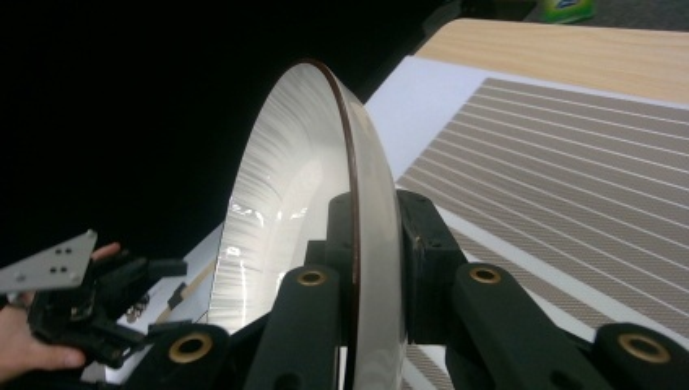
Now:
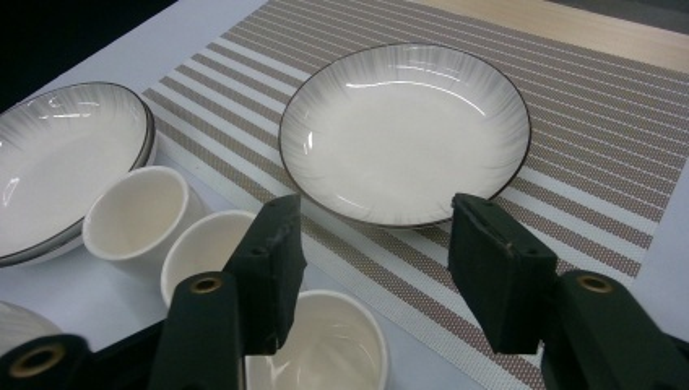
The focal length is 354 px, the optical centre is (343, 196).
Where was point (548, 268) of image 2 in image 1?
on the gripper
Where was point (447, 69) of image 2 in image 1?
out of view
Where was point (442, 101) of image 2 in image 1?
out of view
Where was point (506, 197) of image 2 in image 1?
out of view
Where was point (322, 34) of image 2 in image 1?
[538, 180]
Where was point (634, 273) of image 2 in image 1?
out of view
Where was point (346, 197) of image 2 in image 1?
out of view
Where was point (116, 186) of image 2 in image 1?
out of view
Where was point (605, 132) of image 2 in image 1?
out of view
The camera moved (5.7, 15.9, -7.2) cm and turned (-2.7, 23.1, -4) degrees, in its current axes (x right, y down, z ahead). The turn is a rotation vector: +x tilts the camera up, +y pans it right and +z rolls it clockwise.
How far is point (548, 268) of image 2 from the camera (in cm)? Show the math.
Match in image 1: it moves with the camera, so can't triangulate
Depth by eye ~ 6.8 cm
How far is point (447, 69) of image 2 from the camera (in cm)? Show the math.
Match in image 1: out of view, so can't triangulate
Depth by eye ~ 30.0 cm
